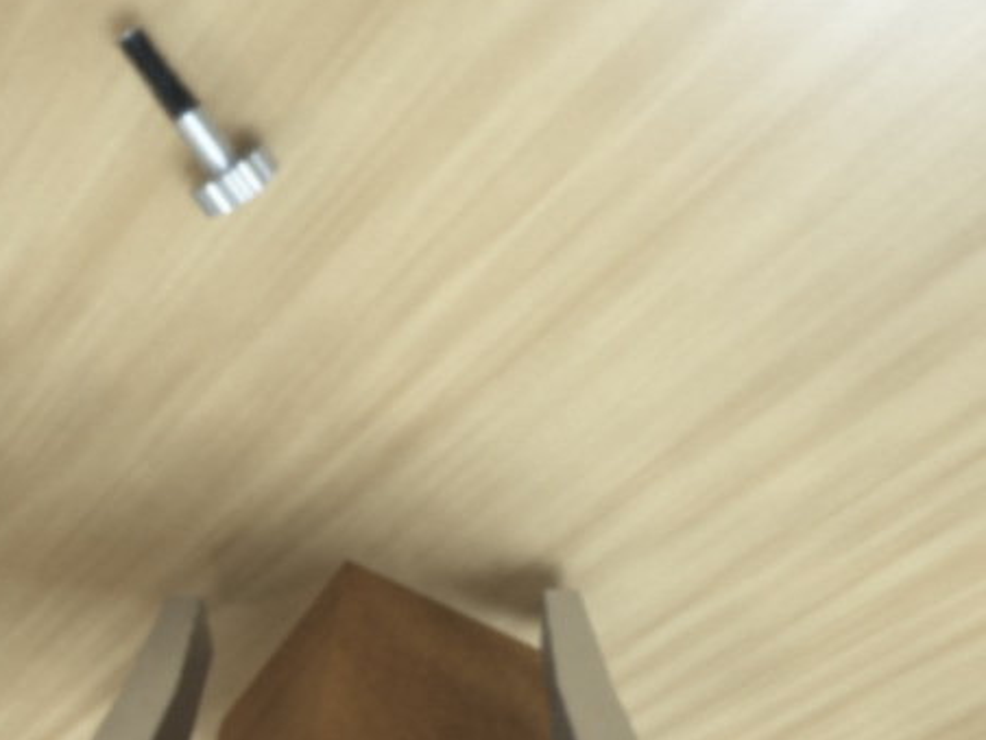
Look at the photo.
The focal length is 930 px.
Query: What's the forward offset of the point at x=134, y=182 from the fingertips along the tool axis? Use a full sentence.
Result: Ignoring sideways offset, the point at x=134, y=182 is ahead of the fingertips along the tool axis by 0.6 cm.
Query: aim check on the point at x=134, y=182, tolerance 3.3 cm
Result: no
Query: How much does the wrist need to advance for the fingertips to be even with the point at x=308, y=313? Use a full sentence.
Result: The along-axis distance from the fingertips to the point at x=308, y=313 works out to 0.5 cm.
